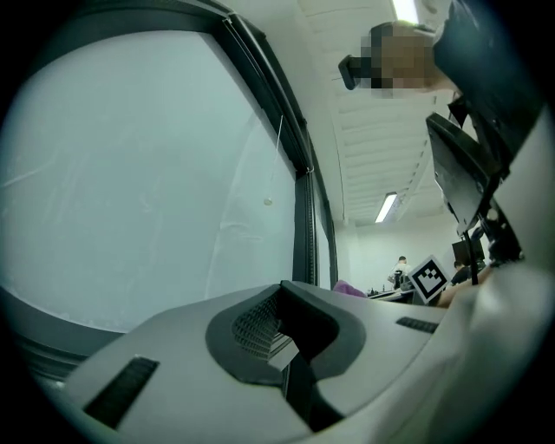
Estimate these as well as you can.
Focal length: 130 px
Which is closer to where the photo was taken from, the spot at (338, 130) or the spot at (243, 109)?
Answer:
The spot at (243, 109)
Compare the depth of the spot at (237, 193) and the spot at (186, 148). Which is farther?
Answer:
The spot at (237, 193)
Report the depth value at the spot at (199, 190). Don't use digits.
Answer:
Nineteen centimetres
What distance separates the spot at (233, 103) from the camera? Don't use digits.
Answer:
Twenty-eight centimetres
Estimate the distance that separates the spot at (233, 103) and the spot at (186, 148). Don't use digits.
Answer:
Twenty-five centimetres
